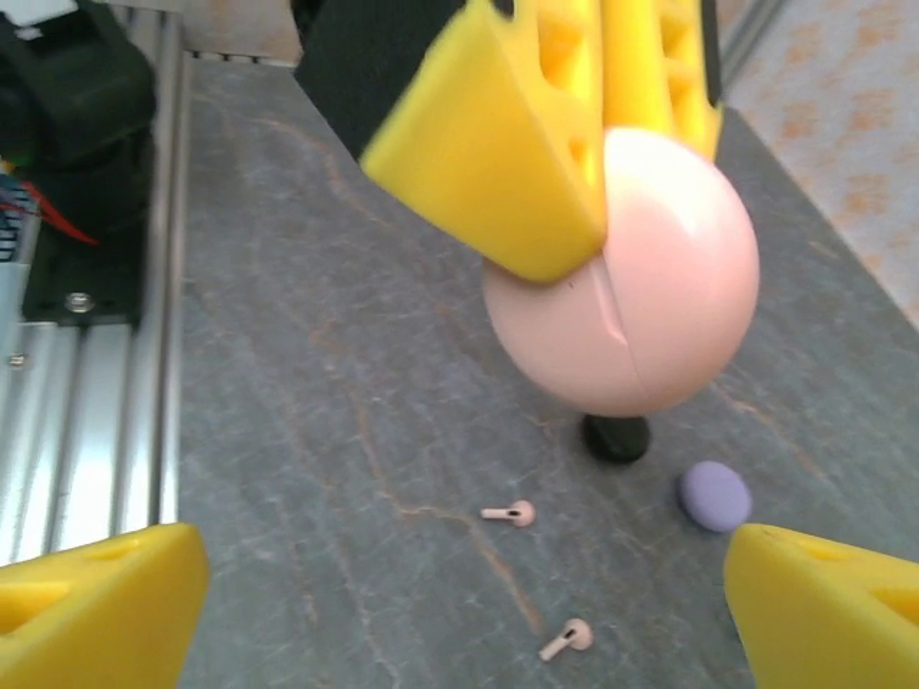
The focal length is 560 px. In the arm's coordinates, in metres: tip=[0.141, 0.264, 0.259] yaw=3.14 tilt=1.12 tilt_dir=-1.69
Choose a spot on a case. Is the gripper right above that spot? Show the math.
Case: pixel (639, 294)
Going straight down, the gripper lands: below the image
Offset right in the image ≈ 0.018 m
Offset up in the image ≈ 0.028 m
Image right, in the arm's axes = (cos(yaw), sin(yaw)) = (cos(3.14), sin(3.14)) = (-1.000, 0.002)
Image up, in the arm's axes = (-sin(yaw), cos(yaw)) = (-0.002, -1.000)
Move = offset right · image right + offset up · image up = 0.018 · (-1.000, 0.002) + 0.028 · (-0.002, -1.000) = (-0.018, -0.028) m
New position = tip + move = (0.141, 0.264) + (-0.018, -0.028) = (0.123, 0.236) m
Length of the move = √((-0.018)² + (-0.028)²) = 0.033 m
Lined up (within 0.02 m)? 0.033 ≥ 0.02, so no
